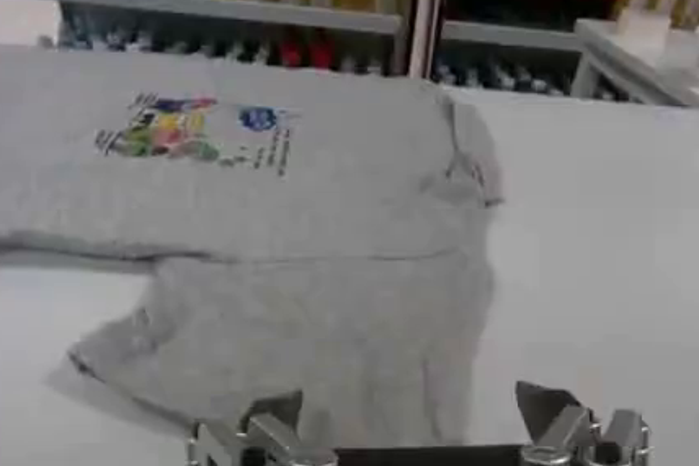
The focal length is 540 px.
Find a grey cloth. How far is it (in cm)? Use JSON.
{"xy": [355, 331], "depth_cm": 28.2}
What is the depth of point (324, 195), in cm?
39.6
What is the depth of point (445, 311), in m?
0.30
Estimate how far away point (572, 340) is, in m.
0.30
